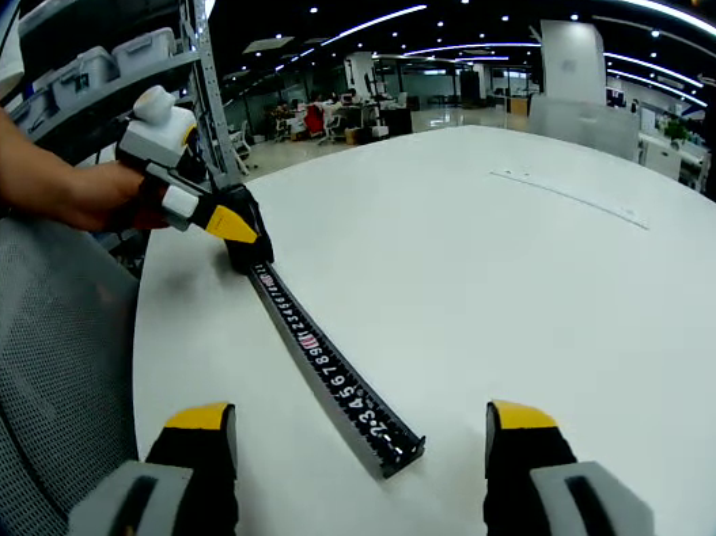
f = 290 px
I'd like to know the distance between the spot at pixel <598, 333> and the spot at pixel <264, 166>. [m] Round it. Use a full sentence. The spot at pixel <264, 166> lies at a distance from the spot at pixel <598, 333> of about 4.56 m.
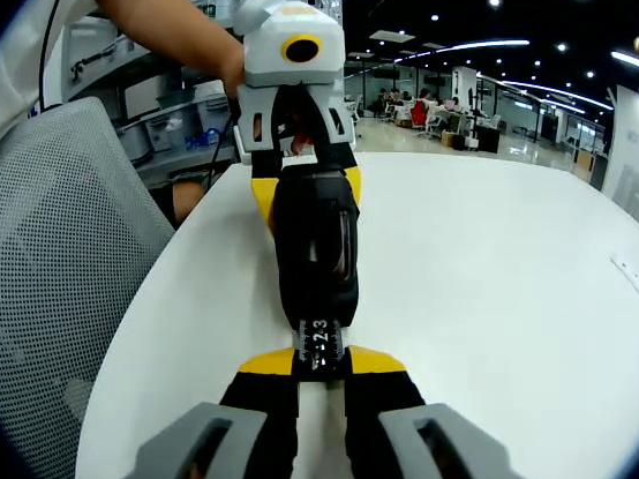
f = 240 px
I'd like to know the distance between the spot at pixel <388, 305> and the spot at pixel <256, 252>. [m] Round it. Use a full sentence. The spot at pixel <256, 252> lies at a distance from the spot at pixel <388, 305> of about 0.13 m.
